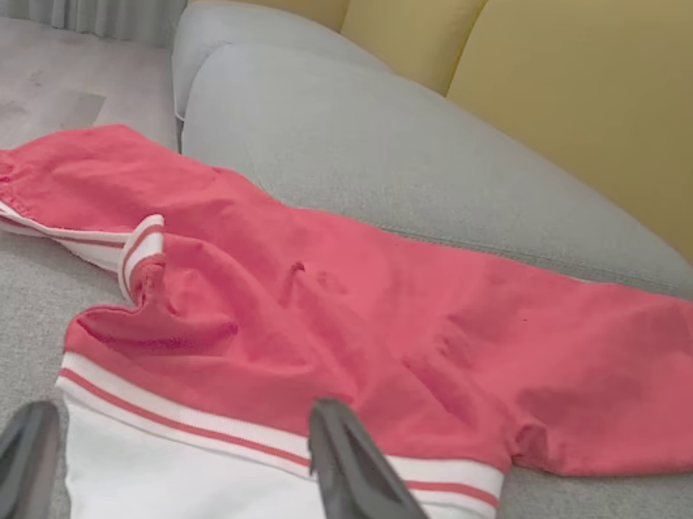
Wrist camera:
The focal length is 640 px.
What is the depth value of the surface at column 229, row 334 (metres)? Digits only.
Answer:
0.26
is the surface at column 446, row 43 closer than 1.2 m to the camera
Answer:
Nope
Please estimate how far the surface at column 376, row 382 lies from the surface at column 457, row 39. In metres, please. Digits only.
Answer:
1.67
